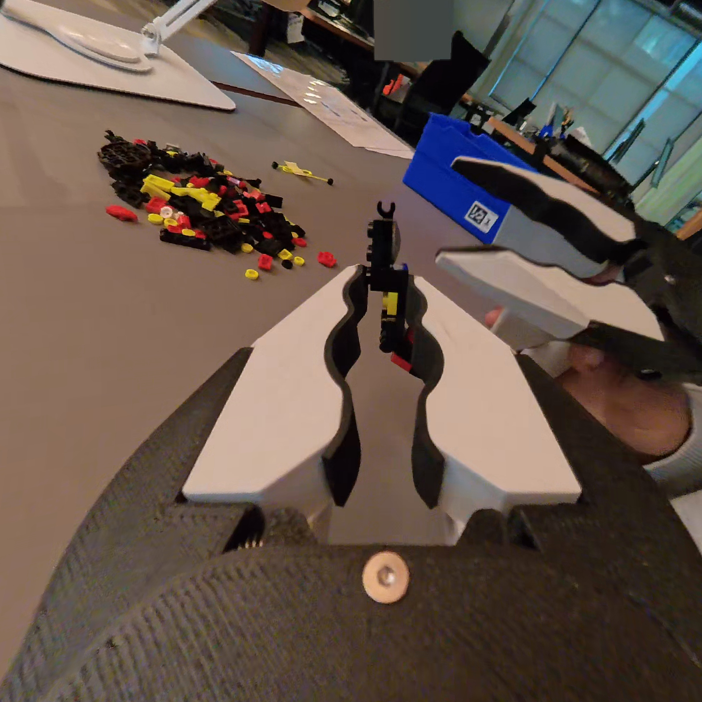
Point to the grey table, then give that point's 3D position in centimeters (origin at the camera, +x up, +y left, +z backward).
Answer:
(28, 350), at (0.3, 12.9, -17.6)

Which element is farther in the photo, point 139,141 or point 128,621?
point 139,141

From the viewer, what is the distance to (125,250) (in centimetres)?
23.3

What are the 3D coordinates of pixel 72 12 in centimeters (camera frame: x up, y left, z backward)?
(37.8, 30.3, -43.0)

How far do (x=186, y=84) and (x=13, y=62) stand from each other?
165 mm

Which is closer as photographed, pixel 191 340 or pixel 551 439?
pixel 551 439

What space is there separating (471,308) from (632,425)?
19.3cm

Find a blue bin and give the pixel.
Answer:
(451, 179)

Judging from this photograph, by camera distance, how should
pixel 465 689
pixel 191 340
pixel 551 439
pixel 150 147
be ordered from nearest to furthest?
pixel 465 689, pixel 551 439, pixel 191 340, pixel 150 147

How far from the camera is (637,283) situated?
0.585 feet

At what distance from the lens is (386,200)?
482 millimetres

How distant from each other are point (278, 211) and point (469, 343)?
0.29 metres

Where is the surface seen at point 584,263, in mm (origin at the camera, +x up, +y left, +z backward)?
(49, -129, -196)

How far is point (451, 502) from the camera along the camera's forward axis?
0.07m

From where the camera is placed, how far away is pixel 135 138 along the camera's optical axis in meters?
0.32

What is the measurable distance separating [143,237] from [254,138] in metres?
0.25

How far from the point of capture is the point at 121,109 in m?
0.34

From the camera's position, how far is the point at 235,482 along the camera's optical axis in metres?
0.07

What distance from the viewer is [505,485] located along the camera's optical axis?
65 mm
